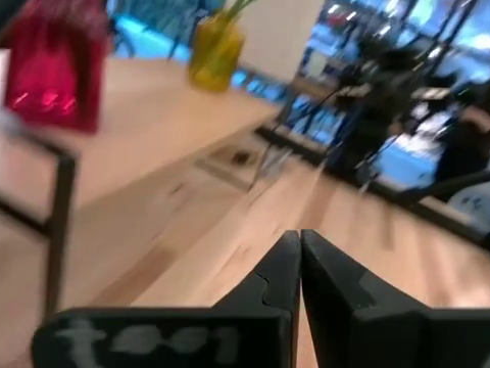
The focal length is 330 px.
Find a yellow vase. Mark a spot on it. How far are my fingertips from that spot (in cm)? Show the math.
Where the fingertips would meet: at (303, 244), depth ≈ 11.0 cm
Yellow vase: at (219, 39), depth ≈ 39.9 cm
Ahead = object depth - fingertip depth = 39.9 - 11.0 = 28.9 cm
Right of the fingertips ≈ -7.4 cm
Down from the fingertips ≈ -19.8 cm
Total distance = √(ahead² + right² + down²) = √(28.9² + (-7.4)² + (-19.8)²) = 35.8 cm
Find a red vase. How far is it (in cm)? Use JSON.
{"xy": [58, 32], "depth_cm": 18.6}
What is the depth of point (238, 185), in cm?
55.5
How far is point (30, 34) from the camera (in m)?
0.179
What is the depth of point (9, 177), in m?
0.160
